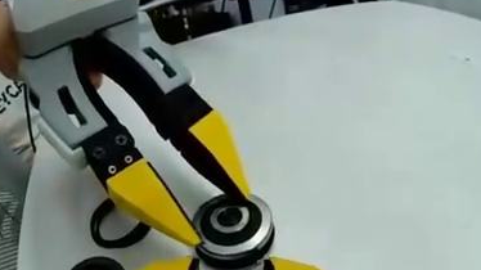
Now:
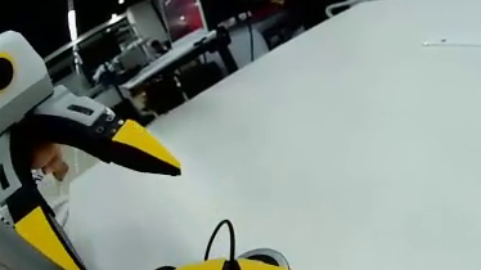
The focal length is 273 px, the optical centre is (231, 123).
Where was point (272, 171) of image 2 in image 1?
[273, 127]
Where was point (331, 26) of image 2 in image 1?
[360, 11]
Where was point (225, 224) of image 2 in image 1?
hidden
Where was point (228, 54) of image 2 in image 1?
[246, 6]
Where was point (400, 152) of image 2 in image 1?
[411, 147]
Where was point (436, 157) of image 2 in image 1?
[446, 165]
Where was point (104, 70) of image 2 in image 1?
out of view
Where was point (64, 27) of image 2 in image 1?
out of view
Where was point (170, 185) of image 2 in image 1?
hidden
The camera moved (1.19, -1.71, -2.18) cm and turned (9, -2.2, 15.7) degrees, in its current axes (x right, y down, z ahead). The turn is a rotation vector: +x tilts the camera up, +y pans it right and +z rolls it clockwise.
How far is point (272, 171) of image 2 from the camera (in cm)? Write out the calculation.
Match in image 1: (273, 127)
Lens distortion: small
With the camera's turn undone = (273, 127) rotated by (-9, 2.2, -15.7) degrees = (290, 157)
Shift in x = 290 - 272 = 18 px
Pixels from centre = 290 - 231 = 59 px
Depth = (focal length * move right - pixels from centre * move ahead) / shift = (273 * 1.19 - 59 * (-2.18)) / 18 = (324.87 - (-128.62)) / 18 = 453.49 / 18 = 25.2 cm
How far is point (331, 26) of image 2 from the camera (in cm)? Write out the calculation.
Match in image 1: (360, 11)
Lens distortion: too large to triangulate
Depth by eye ≈ 73.9 cm
